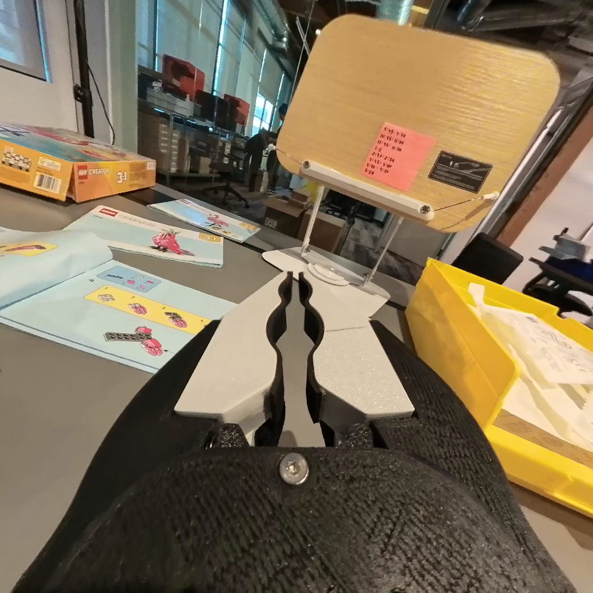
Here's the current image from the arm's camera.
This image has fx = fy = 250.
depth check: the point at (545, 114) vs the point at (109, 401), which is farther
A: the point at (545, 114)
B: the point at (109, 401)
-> A
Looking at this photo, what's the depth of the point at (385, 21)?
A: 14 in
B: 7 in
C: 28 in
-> A
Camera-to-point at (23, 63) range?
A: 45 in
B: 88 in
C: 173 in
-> B
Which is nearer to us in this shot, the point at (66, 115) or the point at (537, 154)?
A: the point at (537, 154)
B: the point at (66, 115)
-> B
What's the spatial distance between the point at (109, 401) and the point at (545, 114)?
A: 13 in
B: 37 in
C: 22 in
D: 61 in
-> C
